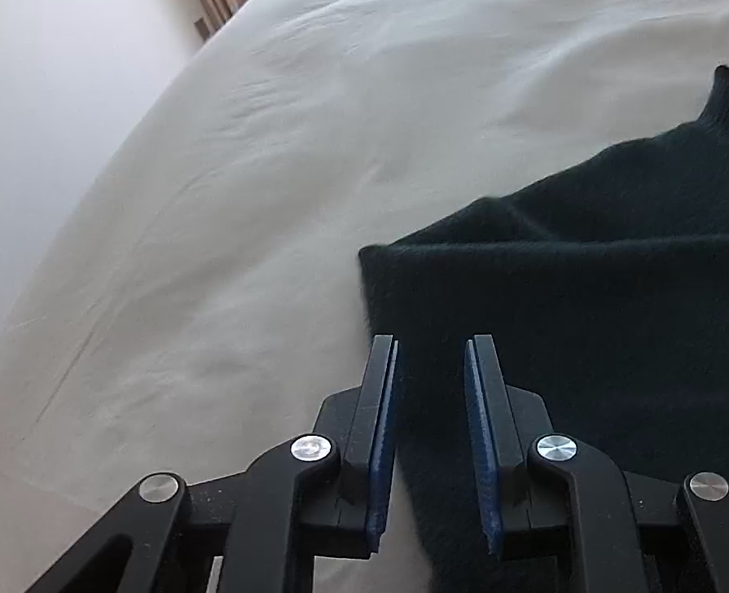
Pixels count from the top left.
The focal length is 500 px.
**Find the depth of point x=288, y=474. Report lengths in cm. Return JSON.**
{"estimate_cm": 7.4}

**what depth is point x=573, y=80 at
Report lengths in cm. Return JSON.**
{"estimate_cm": 25.2}

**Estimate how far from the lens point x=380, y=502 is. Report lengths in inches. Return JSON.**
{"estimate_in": 3.0}

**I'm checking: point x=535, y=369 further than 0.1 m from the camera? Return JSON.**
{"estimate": true}

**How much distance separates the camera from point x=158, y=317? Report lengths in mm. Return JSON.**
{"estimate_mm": 240}

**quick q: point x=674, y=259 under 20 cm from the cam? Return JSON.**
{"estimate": true}

